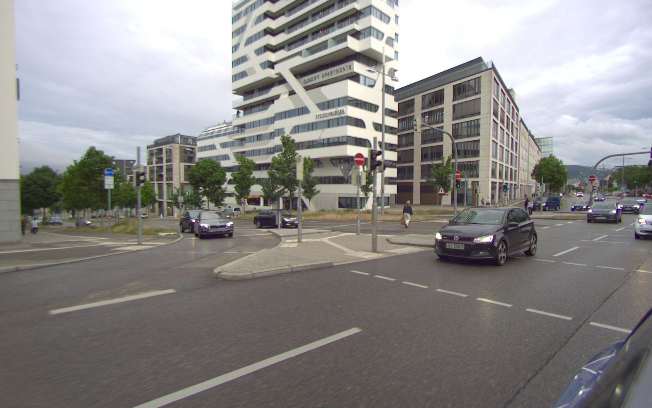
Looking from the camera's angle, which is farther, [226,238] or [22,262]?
[226,238]

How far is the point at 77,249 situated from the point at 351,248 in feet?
30.8

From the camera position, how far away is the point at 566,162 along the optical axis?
6187 cm

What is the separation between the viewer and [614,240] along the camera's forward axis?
1279 cm

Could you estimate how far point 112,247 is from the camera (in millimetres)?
12412

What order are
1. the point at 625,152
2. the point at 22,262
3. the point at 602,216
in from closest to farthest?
the point at 22,262 < the point at 602,216 < the point at 625,152

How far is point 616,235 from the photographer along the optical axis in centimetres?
1472

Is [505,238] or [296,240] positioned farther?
[296,240]

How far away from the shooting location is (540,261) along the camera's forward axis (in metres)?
8.43

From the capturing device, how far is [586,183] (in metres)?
34.1

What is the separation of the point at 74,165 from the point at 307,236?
40983mm

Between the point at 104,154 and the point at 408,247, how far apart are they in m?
36.0

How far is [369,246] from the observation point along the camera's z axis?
36.5 ft

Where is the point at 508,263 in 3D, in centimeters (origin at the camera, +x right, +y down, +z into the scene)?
(455, 148, 820)

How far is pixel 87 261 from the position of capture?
9.00 m

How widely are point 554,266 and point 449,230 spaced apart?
2.45m

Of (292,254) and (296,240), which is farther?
(296,240)

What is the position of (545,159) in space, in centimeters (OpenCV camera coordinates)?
(3617, -634, 5445)

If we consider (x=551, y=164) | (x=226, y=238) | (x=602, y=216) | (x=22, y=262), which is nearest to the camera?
(x=22, y=262)

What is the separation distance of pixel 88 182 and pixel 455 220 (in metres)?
39.4

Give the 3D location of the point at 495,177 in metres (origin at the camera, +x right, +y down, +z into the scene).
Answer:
(30.09, -3.74, 58.47)

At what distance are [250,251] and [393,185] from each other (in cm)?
5553

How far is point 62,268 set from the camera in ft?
26.5
